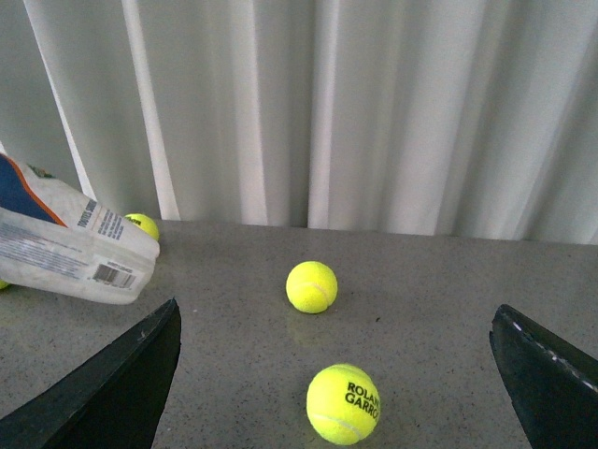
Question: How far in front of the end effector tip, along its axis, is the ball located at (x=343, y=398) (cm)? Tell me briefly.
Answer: Around 12.7 cm to go.

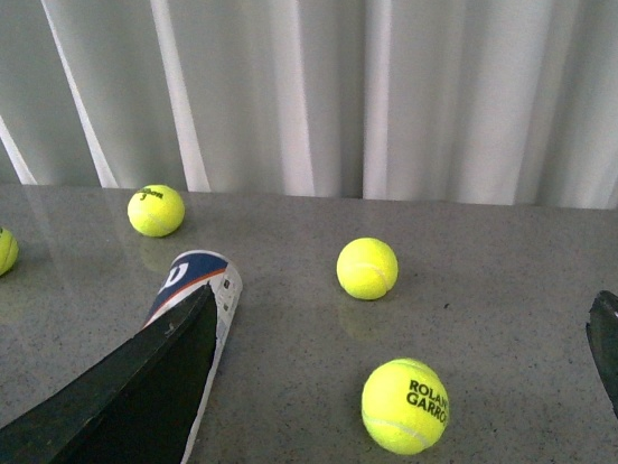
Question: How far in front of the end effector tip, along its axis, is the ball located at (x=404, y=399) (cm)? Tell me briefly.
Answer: Around 13.1 cm to go.

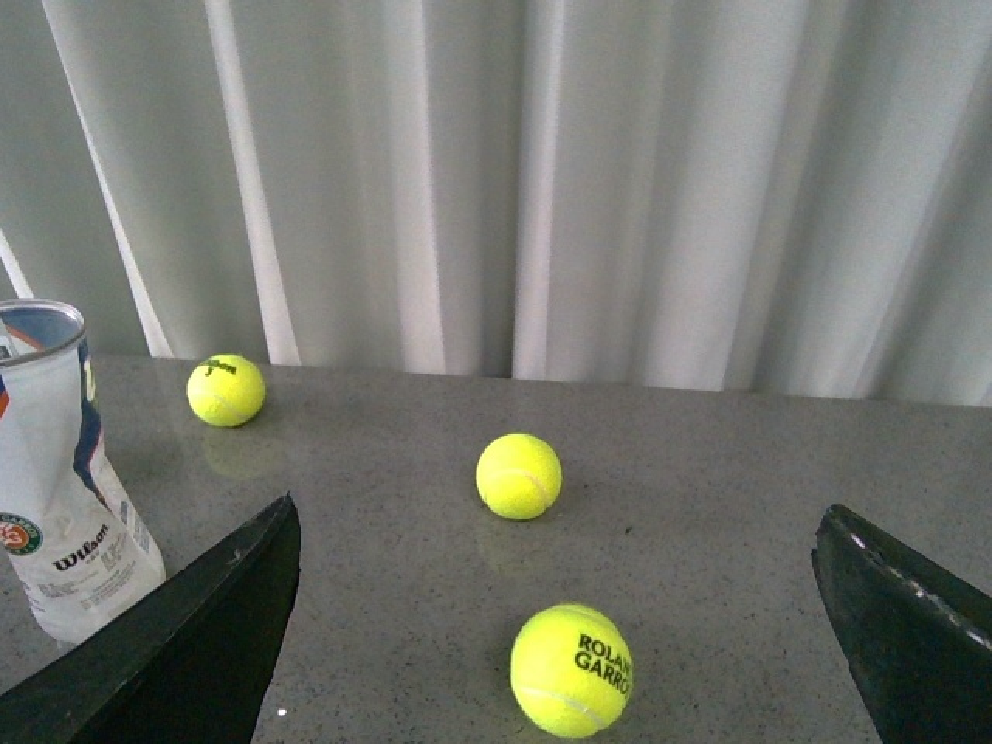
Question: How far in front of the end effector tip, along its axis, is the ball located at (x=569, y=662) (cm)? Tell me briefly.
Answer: Around 12.6 cm to go.

